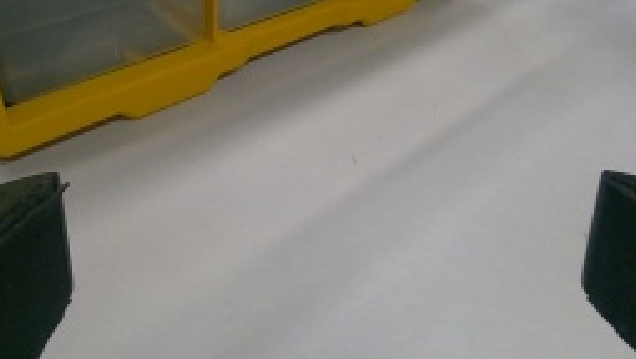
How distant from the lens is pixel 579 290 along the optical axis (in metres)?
0.243

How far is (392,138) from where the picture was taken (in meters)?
0.303

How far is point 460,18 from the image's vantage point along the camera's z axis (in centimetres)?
42.3

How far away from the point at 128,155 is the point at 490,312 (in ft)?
0.590

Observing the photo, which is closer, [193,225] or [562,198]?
[193,225]

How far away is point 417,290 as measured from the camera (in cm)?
23.0

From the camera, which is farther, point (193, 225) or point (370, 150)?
point (370, 150)

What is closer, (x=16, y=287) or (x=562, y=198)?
(x=16, y=287)

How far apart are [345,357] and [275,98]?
163mm

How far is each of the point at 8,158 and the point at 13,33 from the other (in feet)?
0.203

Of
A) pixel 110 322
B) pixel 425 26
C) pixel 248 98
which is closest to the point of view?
pixel 110 322

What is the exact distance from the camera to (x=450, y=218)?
0.866 ft

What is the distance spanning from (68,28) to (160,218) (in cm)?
9.9

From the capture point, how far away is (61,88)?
253mm

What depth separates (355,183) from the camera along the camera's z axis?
27.2cm

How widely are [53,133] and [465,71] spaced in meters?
0.258

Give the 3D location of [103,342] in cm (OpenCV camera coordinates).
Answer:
(-7.8, 5.9, 19.1)

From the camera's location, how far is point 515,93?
35.4cm

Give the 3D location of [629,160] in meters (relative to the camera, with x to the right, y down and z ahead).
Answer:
(0.173, -0.011, 0.317)

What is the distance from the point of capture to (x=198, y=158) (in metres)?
0.268

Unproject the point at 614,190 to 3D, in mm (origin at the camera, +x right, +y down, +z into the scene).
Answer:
(45, 2, 87)

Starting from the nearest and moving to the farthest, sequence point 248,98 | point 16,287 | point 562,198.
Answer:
1. point 16,287
2. point 562,198
3. point 248,98

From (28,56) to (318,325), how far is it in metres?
0.174
